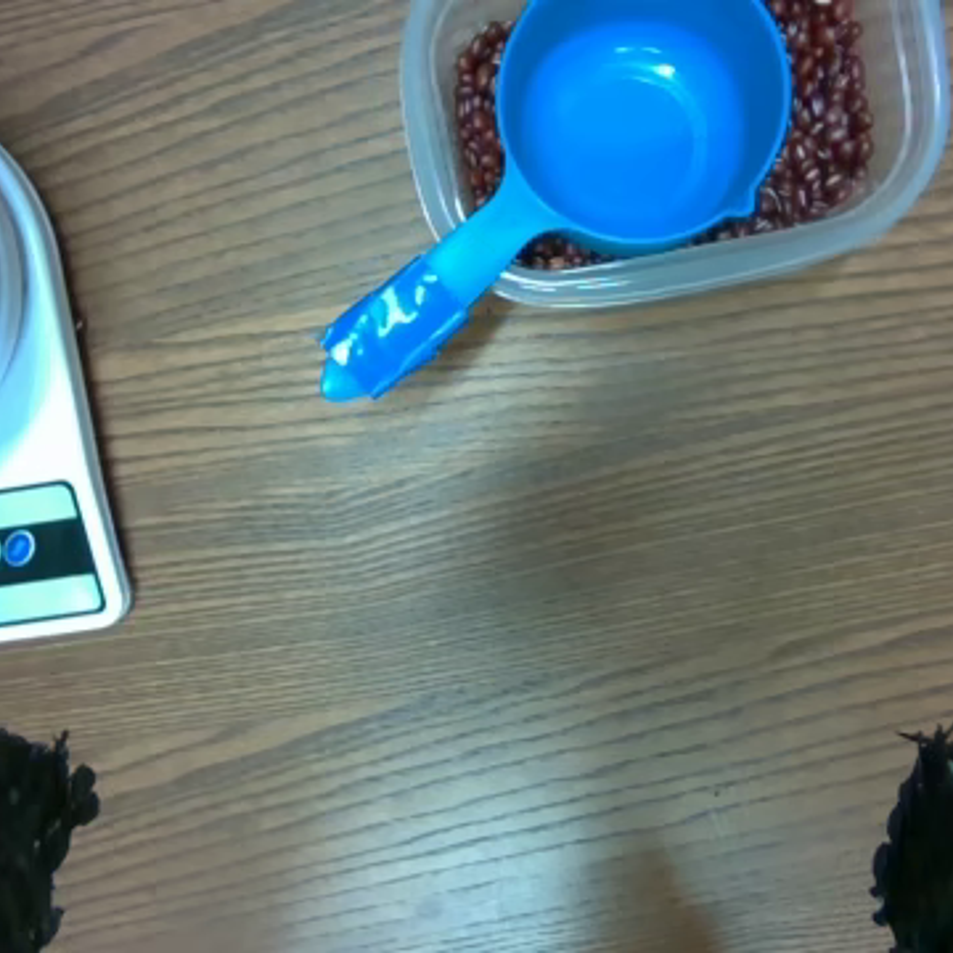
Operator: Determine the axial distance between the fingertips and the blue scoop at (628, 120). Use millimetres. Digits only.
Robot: 236
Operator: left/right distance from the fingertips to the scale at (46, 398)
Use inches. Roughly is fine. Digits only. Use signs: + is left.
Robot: 7
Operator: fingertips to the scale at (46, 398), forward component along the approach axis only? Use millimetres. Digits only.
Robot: 234
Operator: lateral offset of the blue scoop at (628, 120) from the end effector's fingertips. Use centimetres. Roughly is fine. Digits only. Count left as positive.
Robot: -5
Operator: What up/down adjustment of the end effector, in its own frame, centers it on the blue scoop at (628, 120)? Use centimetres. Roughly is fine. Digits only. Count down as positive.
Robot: -6
